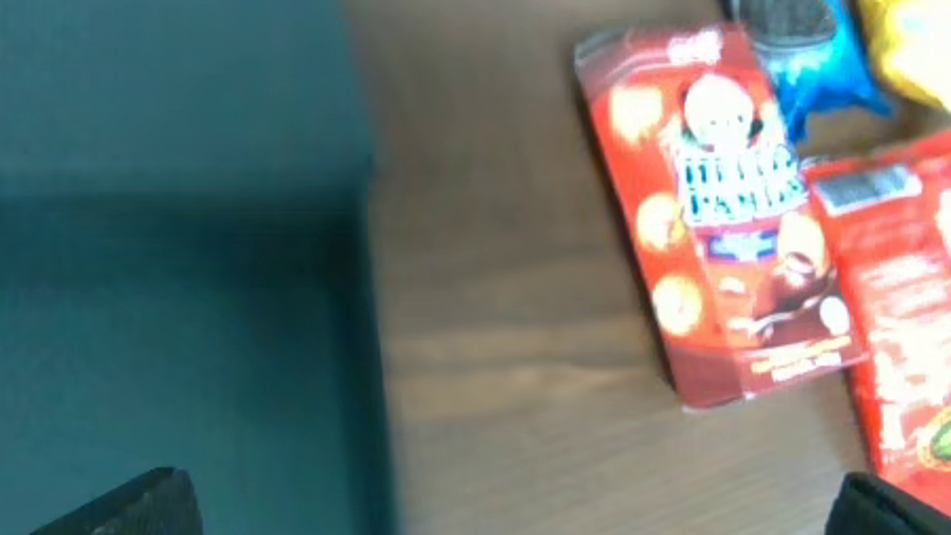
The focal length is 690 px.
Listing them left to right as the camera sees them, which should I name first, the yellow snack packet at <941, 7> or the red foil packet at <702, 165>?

The red foil packet.

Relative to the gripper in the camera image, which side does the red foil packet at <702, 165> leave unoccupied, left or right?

Left.

